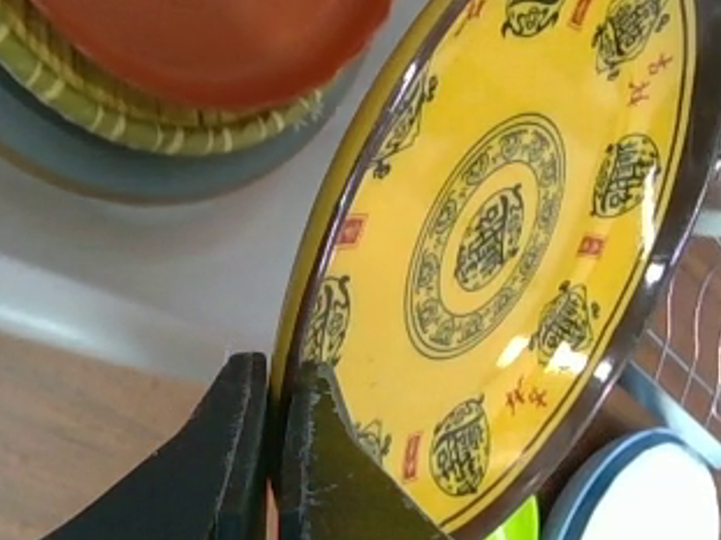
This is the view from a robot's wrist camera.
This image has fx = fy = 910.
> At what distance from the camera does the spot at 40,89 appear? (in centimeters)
24.3 cm.
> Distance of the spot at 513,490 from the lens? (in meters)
Looks like 0.225 m.
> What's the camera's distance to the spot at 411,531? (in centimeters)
I'd say 8.0 cm.
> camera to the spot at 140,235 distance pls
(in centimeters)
The camera is 32.2 cm from the spot at 140,235.
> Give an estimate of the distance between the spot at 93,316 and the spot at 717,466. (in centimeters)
The distance is about 50.7 cm.
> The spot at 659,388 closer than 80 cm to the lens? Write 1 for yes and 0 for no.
1
